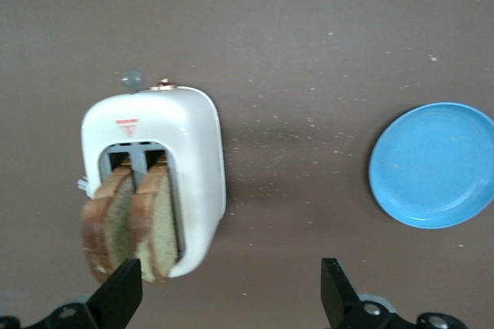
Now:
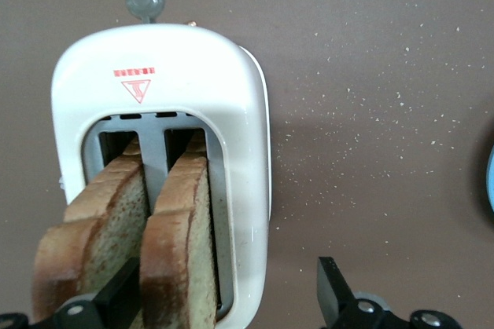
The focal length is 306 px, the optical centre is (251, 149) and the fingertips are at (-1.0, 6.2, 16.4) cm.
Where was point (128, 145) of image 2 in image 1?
[124, 159]
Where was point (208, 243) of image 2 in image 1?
[170, 214]
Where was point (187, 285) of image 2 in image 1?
[151, 226]
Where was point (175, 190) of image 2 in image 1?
[147, 182]
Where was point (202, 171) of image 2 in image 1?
[164, 173]
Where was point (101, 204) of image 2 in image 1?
[111, 190]
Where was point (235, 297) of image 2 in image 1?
[187, 246]
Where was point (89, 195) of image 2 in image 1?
[104, 186]
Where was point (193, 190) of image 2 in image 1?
[156, 182]
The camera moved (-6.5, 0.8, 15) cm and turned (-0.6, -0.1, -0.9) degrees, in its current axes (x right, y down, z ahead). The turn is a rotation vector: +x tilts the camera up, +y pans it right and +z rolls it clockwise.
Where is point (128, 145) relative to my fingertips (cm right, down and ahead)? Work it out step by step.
Match in image 1: (124, 159)
Lens distortion: small
Without the rotation = (124, 159) rotated by (0.6, 0.1, 0.9) degrees = (125, 154)
Shift in y = 154 - 145 = 9 px, too small to triangulate
Depth ~ 21.1 cm
Right of the camera = (x - centre x) * depth / focal length = (128 - 251) * 21.1 / 306 = -8.5 cm
Down from the camera = (y - centre y) * depth / focal length = (145 - 149) * 21.1 / 306 = -0.3 cm
From the fingertips = (right, down, depth) - fingertips = (-8.5, -0.3, 21.1) - (-1.0, 6.2, 16.4) = (-7.5, -6.5, 4.7) cm
Would closing now pinch that exact spot? no
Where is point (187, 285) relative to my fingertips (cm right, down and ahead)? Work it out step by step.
Match in image 1: (151, 226)
Lens distortion: small
Without the rotation = (151, 226) rotated by (0.6, 0.1, 0.9) degrees = (151, 221)
Shift in y = 221 - 285 = -64 px
Pixels from centre = 221 - 149 = 72 px
Depth = (focal length * move down - pixels from centre * move ahead) / shift = (306 * 0.8 - 72 * 15) / (-64) = (244.8 - 1080) / (-64) = -835.2 / (-64) = 13.1 cm
Right of the camera = (x - centre x) * depth / focal length = (187 - 251) * 13.1 / 306 = -2.7 cm
Down from the camera = (y - centre y) * depth / focal length = (285 - 149) * 13.1 / 306 = 5.8 cm
From the fingertips = (right, down, depth) - fingertips = (-2.7, 5.8, 13.1) - (-1.0, 6.2, 16.4) = (-1.7, -0.4, -3.3) cm
Would closing now pinch that exact spot? maybe
